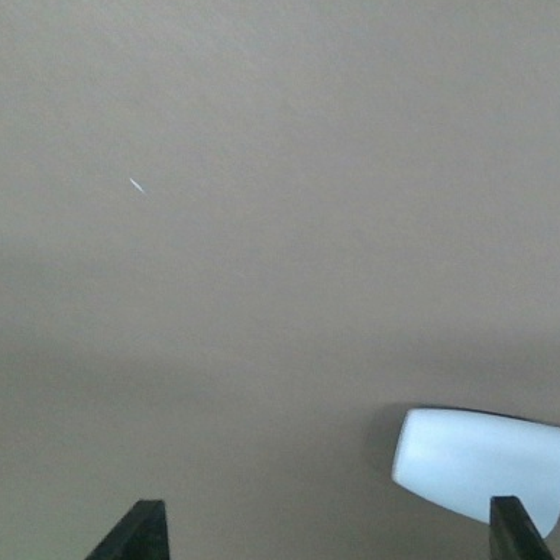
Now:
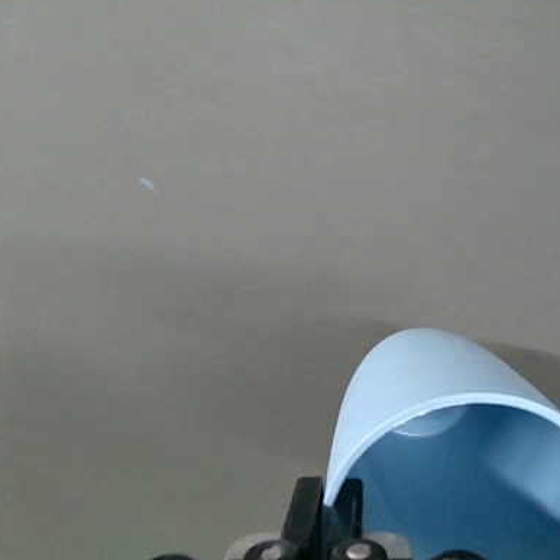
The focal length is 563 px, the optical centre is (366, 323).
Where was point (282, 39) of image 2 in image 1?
[260, 64]
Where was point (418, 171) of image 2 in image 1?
[373, 179]
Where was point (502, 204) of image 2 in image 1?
[435, 207]
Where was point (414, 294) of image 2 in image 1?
[366, 273]
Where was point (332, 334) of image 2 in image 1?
[297, 306]
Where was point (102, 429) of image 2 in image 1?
[58, 404]
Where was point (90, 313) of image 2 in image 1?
[49, 294]
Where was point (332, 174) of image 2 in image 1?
[301, 177]
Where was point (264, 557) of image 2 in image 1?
on the gripper
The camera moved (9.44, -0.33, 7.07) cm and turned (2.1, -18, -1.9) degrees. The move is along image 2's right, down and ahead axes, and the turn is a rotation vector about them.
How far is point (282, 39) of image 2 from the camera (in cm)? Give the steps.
In image 1: (260, 64)
Lens distortion: small
With the camera's turn undone = (260, 64) rotated by (-2.1, 18, 1.9) degrees = (447, 90)
Disparity in x = 447 - 282 = 165 px
Pixels from centre = 447 - 366 = 81 px
Depth = (focal length × move right - pixels from centre × move ahead) / disparity = (563 × 9.44 - 81 × 7.07) / 165 = (5314.72 - 572.67) / 165 = 4742.05 / 165 = 28.7 cm
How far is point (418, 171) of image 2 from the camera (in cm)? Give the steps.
In image 1: (373, 179)
Lens distortion: small
With the camera's turn undone = (373, 179) rotated by (-2.1, 18, 1.9) degrees = (561, 197)
Disparity in x = 561 - 418 = 143 px
Pixels from centre = 561 - 366 = 195 px
Depth = (focal length × move right - pixels from centre × move ahead) / disparity = (563 × 9.44 - 195 × 7.07) / 143 = (5314.72 - 1378.65) / 143 = 3936.07 / 143 = 27.5 cm
